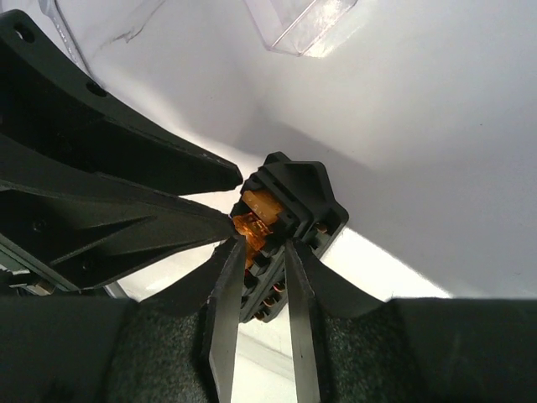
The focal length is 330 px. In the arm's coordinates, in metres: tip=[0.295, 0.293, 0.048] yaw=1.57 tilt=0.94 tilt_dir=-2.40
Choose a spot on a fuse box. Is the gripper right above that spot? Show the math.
Fuse box: pixel (294, 205)
Where the gripper would land: (258, 243)
Error right in the picture ≈ 0.014 m
Error up in the picture ≈ 0.019 m
Picture right, in the arm's axes = (cos(yaw), sin(yaw)) = (cos(1.57), sin(1.57)) = (0.001, 1.000)
Picture up, in the arm's axes = (-sin(yaw), cos(yaw)) = (-1.000, 0.001)
Move = error right × picture right + error up × picture up = 0.014 × (0.001, 1.000) + 0.019 × (-1.000, 0.001) = (-0.019, 0.014) m
Target = tip + move = (0.295, 0.293) + (-0.019, 0.014) = (0.276, 0.307) m
Length of the move = √((-0.019)² + 0.014²) = 0.024 m
Lined up (within 0.02 m)? 0.024 ≥ 0.02, so no
